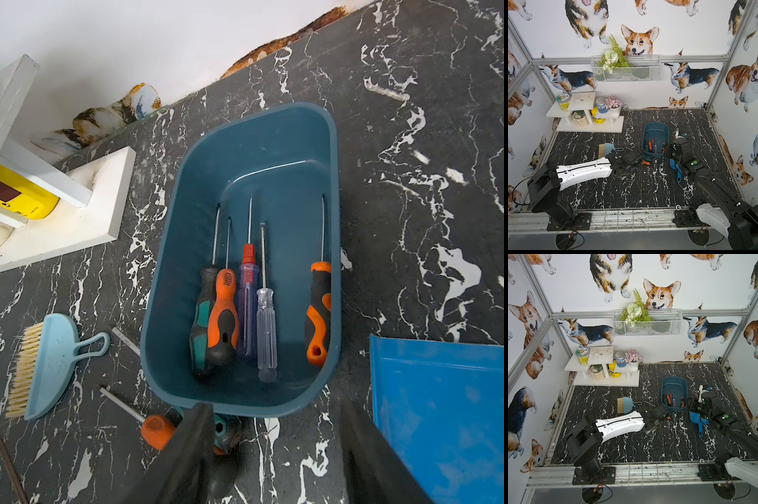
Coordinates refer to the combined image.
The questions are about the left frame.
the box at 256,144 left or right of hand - left
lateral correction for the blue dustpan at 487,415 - right
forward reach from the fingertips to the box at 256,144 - 0.27 m
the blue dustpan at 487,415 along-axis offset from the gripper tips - 0.06 m
